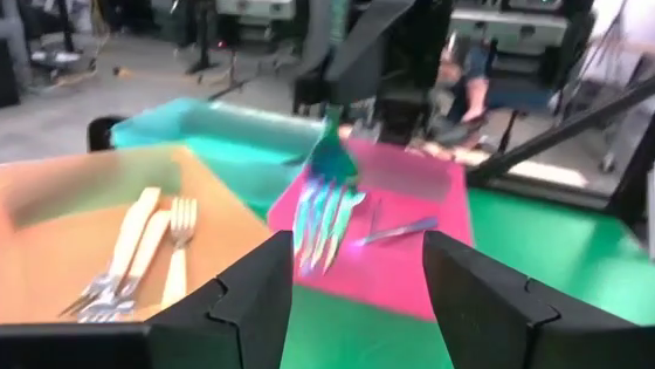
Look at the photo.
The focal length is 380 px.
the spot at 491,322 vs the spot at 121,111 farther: spot at 121,111
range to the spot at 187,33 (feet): 15.5
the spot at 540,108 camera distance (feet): 7.6
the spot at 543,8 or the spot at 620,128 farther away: spot at 620,128
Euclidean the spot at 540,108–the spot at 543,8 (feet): 8.2
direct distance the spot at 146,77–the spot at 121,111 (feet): 3.5
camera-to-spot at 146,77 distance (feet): 12.7
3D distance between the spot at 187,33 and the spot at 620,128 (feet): 15.7
